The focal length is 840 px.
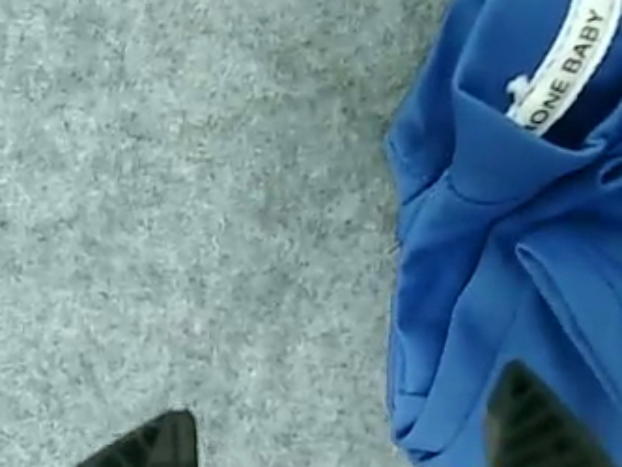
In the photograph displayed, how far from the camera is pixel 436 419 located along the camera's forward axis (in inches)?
8.32

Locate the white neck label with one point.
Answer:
(570,56)

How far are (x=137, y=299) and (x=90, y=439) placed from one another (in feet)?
0.13

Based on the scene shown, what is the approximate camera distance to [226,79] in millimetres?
197

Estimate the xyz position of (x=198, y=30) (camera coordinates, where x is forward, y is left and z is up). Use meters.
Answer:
(0.195, 0.026, 0.046)

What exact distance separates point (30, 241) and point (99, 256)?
0.67 inches

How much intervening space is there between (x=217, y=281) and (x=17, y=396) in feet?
0.19

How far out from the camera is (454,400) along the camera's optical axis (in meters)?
0.21

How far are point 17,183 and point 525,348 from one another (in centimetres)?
12.9

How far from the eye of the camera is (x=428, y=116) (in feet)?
0.65

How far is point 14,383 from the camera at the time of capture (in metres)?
0.20

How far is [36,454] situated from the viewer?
8.22 inches

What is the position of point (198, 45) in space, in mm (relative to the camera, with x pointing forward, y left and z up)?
(196, 26, 43)

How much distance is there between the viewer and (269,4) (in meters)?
0.20

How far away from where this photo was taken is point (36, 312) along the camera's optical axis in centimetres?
20.2
